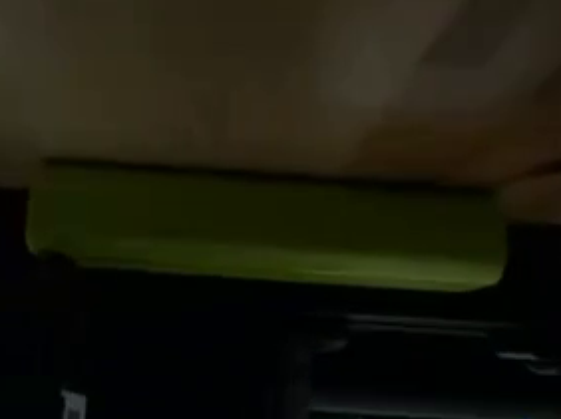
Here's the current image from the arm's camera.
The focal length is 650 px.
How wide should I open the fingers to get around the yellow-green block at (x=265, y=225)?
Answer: 1.8 cm
